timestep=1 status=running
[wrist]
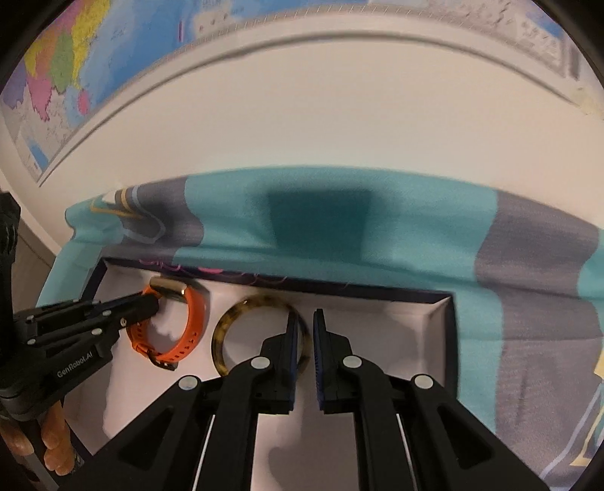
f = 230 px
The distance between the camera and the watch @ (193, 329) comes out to 13.1 cm.
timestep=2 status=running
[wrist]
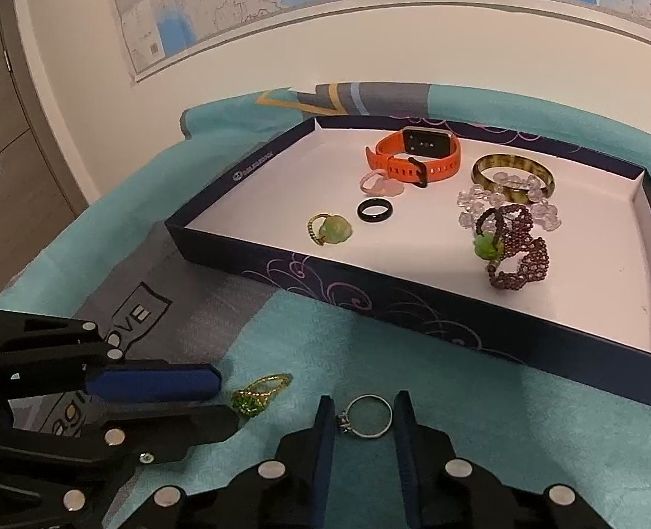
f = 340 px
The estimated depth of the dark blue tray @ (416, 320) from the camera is 13.8 cm.
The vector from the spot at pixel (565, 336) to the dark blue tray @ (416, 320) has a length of 6.2 cm.
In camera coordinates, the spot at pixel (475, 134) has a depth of 24.2 cm.
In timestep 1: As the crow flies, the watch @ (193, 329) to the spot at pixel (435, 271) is 18.2 cm.
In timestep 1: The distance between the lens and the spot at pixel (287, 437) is 10.0 cm.
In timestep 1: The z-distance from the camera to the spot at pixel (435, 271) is 16.2 cm.
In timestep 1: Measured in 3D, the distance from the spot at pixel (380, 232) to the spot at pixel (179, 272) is 14.6 cm.
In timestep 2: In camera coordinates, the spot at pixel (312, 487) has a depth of 6.8 cm.
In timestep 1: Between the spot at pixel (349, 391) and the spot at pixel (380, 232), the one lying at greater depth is the spot at pixel (380, 232).
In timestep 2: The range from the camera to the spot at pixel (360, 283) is 14.1 cm.
